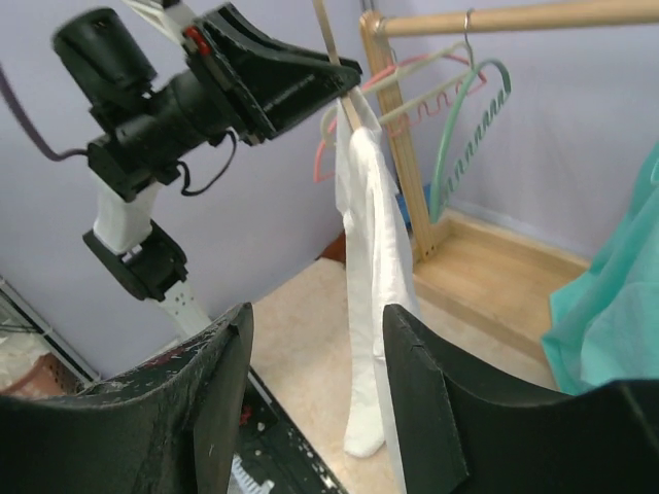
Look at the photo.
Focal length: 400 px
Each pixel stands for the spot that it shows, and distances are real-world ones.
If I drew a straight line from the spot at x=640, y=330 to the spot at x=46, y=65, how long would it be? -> It comes to 0.939 m.
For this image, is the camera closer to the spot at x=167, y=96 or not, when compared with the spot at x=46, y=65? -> Yes
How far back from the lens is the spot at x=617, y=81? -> The depth is 0.704 m.
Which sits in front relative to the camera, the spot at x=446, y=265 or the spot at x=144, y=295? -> the spot at x=144, y=295
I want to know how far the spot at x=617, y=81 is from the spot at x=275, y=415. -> About 0.883 m, straight-line.
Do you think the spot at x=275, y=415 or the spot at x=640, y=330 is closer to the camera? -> Pretty sure it's the spot at x=640, y=330.
